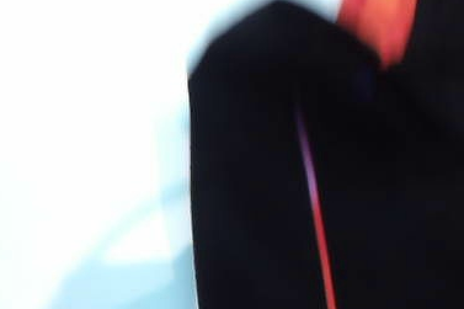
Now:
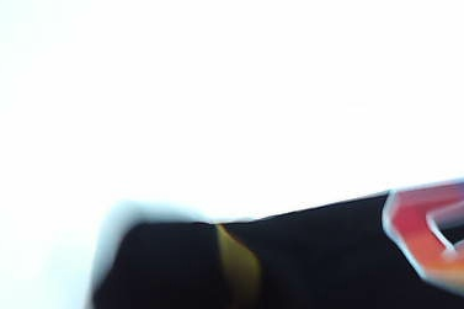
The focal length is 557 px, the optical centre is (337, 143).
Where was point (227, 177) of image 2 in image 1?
out of view
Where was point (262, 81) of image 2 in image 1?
out of view
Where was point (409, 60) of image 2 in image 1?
out of view
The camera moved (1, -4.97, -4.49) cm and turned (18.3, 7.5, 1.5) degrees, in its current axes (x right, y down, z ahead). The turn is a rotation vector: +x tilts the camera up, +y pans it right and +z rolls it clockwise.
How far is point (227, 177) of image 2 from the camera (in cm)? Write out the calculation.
Same point in image 1: out of view, so can't triangulate
Depth by eye ≈ 27.2 cm
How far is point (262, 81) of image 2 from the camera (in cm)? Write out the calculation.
Same point in image 1: out of view, so can't triangulate
Depth by eye ≈ 30.4 cm
